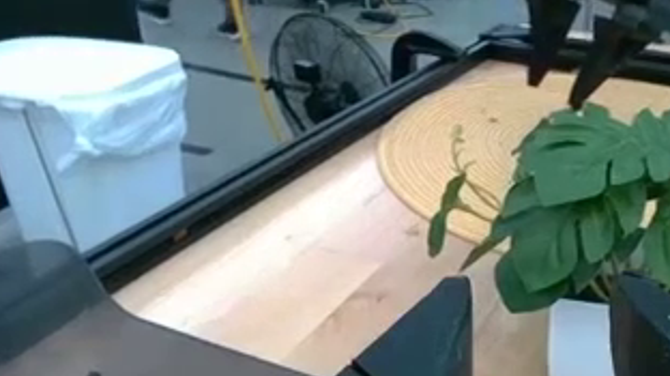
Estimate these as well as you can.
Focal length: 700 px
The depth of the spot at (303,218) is 46.5 cm.
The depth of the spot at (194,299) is 39.5 cm.
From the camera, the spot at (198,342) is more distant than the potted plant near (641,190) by 5.2 cm.
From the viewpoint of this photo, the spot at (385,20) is 421.0 cm away.
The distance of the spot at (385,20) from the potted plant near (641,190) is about 412.8 cm.
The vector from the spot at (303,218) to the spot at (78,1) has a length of 204.7 cm.
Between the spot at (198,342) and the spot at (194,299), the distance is 13.0 cm.
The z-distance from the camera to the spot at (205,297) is 39.6 cm.
